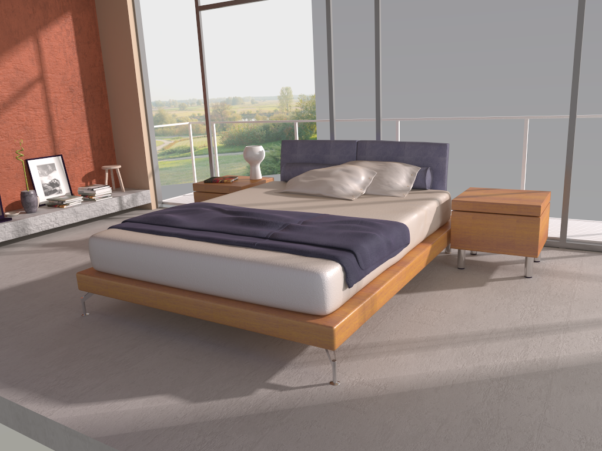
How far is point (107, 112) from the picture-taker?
22.6ft

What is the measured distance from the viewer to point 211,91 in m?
23.3

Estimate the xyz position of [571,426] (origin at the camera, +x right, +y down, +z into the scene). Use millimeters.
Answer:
(1134, 842, 2188)

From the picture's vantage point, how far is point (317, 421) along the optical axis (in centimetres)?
230

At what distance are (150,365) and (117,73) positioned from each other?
492 cm

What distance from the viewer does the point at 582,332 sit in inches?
118

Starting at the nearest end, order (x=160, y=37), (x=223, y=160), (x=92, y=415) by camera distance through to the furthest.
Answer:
(x=92, y=415), (x=160, y=37), (x=223, y=160)

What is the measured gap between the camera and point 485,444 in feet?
6.88

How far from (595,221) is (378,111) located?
2.34 metres

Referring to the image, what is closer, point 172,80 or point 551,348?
point 551,348

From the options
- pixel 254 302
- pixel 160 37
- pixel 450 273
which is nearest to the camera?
pixel 254 302

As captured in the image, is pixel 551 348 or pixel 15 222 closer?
pixel 551 348

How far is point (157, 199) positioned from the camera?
274 inches

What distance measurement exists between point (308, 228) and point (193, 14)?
21673mm

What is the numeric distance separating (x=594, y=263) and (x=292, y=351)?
2.66 meters

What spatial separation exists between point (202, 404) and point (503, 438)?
1338 millimetres

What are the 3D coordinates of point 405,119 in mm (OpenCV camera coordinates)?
(1155, -1168, 5739)

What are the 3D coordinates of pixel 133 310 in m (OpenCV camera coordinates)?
(-1.16, 0.59, 3.62)

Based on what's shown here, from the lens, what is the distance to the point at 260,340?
10.1 ft

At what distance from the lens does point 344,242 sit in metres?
2.88

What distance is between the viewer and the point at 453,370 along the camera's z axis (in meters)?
2.66

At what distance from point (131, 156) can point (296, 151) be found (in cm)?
280
